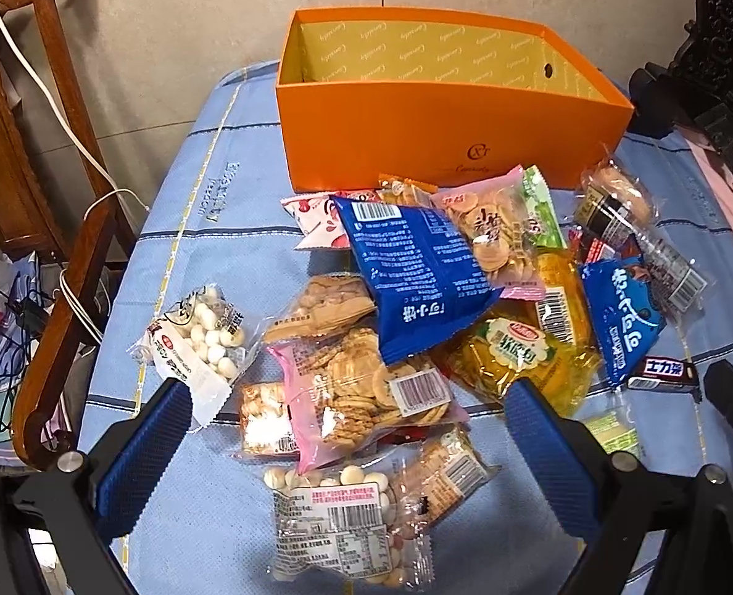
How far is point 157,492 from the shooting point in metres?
0.209

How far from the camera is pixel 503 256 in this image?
0.257m

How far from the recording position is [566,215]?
341mm

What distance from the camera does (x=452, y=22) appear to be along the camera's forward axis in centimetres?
37.7

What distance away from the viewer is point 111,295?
567 mm

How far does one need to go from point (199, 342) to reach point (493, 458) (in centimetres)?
21.0

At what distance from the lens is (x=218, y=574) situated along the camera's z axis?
0.605 ft

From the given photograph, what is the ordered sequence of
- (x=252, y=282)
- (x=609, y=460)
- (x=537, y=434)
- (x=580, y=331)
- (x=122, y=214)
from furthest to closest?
(x=122, y=214)
(x=252, y=282)
(x=580, y=331)
(x=537, y=434)
(x=609, y=460)

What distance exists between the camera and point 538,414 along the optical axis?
9.1 cm

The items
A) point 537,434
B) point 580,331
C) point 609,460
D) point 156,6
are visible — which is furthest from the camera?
point 156,6

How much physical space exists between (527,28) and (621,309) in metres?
0.388

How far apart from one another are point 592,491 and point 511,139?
0.311m

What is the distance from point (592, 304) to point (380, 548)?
0.208m

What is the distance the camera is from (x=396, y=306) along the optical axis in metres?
0.209

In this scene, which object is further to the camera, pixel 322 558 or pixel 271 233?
pixel 271 233

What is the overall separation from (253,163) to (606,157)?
36.6 centimetres

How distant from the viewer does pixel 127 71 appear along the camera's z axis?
0.441 m

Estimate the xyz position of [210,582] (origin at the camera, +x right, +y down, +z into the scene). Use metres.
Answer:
(-0.098, 0.189, 0.181)

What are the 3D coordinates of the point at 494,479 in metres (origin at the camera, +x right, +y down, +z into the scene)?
(0.086, 0.122, 0.223)

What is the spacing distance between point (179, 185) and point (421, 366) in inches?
12.27

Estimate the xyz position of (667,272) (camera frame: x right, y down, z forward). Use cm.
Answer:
(26.7, -1.8, 25.7)

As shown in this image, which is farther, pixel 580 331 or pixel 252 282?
pixel 252 282
